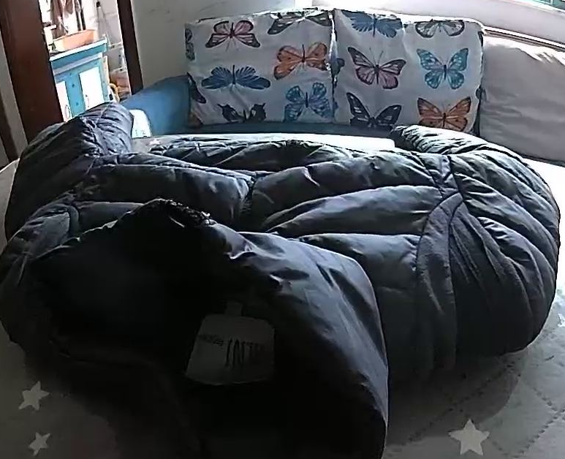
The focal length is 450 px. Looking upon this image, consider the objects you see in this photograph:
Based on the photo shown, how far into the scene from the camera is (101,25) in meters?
3.436

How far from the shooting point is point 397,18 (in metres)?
1.548

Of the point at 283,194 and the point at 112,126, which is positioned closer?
the point at 283,194

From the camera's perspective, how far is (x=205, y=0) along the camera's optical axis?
1815mm

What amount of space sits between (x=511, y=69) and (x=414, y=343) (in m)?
1.663

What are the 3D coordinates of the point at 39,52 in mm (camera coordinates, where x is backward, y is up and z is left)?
(-2194, 1122, 1377)

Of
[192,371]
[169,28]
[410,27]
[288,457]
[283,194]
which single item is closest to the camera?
[288,457]

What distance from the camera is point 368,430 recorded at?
15.6 cm

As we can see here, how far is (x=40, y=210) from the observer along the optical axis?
30.6 cm

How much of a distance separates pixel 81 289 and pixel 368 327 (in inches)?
5.39

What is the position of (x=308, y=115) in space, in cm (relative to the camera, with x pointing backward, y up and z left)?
(-173.0, 45.8, -9.8)

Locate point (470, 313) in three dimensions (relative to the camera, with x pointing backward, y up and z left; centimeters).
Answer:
(-21.7, -4.0, -9.9)

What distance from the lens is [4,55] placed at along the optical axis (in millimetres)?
2044

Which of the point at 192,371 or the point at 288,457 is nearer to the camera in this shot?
the point at 288,457

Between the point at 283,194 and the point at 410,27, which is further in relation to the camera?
the point at 410,27

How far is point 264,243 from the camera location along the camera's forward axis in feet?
0.614

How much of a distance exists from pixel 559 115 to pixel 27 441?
6.053 feet

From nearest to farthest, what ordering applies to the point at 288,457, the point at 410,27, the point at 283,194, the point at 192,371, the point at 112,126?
the point at 288,457, the point at 192,371, the point at 283,194, the point at 112,126, the point at 410,27

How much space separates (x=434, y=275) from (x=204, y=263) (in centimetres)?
11.7

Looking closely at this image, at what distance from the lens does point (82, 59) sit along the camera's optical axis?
294.4 centimetres

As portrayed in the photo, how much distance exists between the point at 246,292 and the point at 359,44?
5.361ft

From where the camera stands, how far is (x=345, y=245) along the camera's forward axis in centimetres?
22.6

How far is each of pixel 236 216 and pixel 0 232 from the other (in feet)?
1.131
